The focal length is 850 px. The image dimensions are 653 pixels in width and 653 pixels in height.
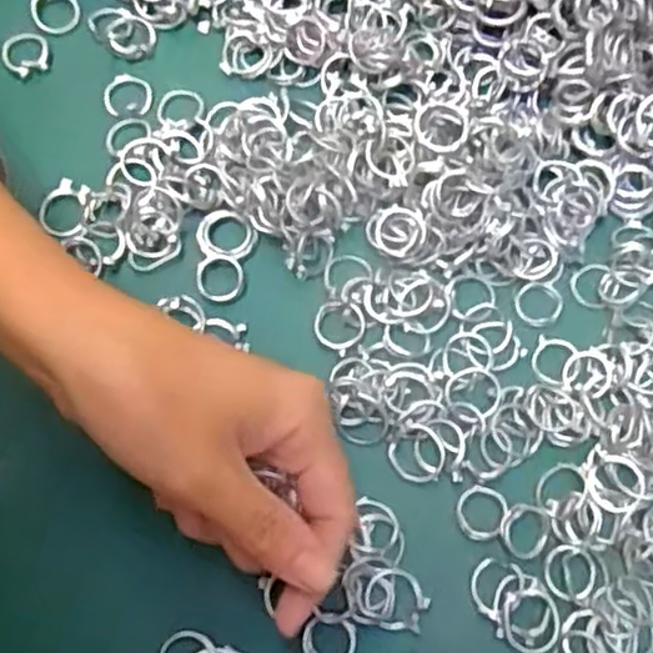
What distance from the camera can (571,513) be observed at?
322 mm

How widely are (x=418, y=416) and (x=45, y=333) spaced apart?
0.15m

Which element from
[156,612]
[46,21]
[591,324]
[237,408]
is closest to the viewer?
[237,408]

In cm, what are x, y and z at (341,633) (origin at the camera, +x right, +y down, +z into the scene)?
(0.6, 11.0, 30.9)

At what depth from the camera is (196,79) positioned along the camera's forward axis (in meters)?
0.40

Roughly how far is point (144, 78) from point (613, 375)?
25.1cm

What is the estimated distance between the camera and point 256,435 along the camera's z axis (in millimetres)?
260

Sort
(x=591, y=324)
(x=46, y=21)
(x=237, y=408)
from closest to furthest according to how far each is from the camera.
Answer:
(x=237, y=408) → (x=591, y=324) → (x=46, y=21)

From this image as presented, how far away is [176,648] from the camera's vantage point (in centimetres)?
30.8

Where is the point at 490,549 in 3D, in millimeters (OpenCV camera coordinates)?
(62, 85, 323)

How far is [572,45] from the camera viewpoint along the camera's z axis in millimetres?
373

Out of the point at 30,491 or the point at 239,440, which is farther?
the point at 30,491

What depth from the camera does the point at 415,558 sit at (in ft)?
1.06

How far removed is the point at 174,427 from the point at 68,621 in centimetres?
10.5

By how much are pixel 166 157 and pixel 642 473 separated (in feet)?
0.79

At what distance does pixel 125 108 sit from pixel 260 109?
0.204ft

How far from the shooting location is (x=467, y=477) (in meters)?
0.33

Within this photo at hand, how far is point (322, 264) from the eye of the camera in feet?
1.20

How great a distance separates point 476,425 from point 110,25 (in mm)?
252

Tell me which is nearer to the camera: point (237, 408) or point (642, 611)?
point (237, 408)

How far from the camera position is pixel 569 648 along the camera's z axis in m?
0.31

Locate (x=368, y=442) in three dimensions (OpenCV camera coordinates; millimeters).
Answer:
(17, 46, 337)

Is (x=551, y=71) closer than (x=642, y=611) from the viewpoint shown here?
No
